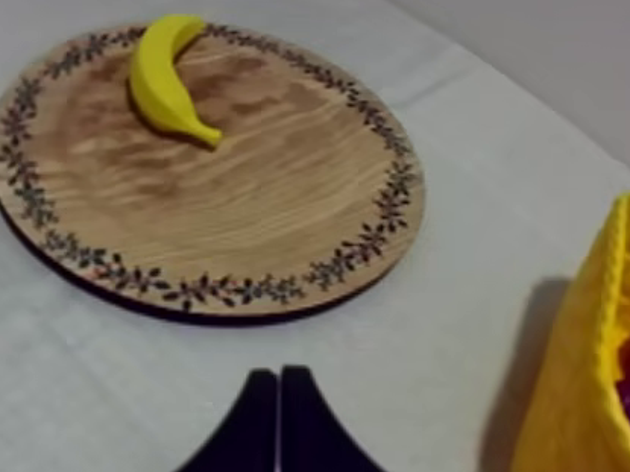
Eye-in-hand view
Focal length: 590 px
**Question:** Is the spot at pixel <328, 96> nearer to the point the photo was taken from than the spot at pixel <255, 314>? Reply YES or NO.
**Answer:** NO

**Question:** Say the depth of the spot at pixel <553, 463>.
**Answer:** Close to 251 millimetres.

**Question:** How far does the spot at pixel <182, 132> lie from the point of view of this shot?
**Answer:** Somewhere near 400 millimetres.

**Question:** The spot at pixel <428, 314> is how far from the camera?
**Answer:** Roughly 355 millimetres.

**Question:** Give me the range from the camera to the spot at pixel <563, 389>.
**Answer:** About 255 millimetres.

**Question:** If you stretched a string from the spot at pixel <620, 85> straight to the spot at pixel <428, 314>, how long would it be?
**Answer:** Around 392 millimetres, point to point.

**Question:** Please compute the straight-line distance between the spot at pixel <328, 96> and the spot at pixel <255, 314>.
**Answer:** Approximately 230 millimetres.

